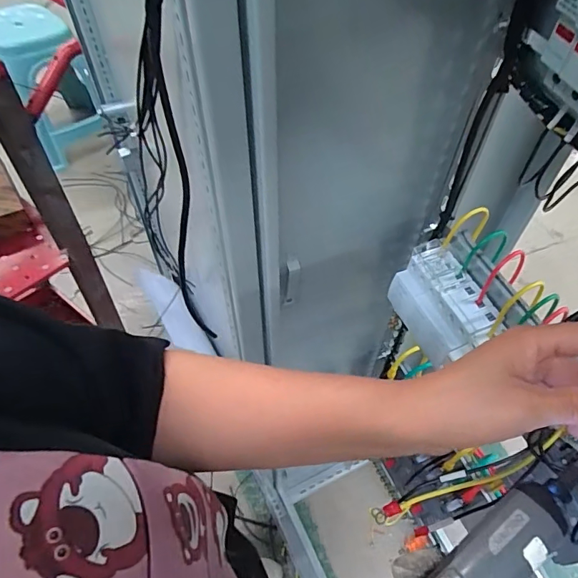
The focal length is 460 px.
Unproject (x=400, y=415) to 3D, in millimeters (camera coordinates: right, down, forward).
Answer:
(69, 78, 265)

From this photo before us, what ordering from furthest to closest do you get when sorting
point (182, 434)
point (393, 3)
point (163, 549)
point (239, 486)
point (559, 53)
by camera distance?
point (239, 486) > point (393, 3) > point (182, 434) > point (559, 53) > point (163, 549)

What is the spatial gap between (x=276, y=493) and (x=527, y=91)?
3.339ft

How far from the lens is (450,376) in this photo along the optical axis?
263mm

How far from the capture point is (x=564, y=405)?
9.35 inches

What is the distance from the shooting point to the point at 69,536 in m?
0.185

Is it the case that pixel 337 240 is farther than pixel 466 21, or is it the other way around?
pixel 337 240

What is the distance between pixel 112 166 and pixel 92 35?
4.192ft

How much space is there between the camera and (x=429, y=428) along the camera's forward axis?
0.258 m

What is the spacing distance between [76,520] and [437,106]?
0.450 metres

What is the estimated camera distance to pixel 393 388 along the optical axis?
0.276m

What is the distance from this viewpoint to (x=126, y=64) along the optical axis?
759 millimetres

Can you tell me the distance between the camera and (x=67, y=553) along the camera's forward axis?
0.182 m

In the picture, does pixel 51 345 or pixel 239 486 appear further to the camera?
pixel 239 486

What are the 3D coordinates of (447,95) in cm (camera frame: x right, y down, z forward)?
(16.1, -19.0, 44.8)

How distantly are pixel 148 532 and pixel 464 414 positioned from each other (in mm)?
173

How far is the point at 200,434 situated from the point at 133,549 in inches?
4.65

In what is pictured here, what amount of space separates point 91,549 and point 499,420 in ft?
0.674

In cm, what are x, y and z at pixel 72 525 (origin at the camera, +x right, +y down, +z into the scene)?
(-8.1, 9.3, 18.8)

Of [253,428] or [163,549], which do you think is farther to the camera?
[253,428]

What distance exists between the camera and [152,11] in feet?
1.216

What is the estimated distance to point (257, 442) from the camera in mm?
307

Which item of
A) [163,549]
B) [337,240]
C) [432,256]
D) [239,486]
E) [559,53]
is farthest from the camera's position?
[239,486]
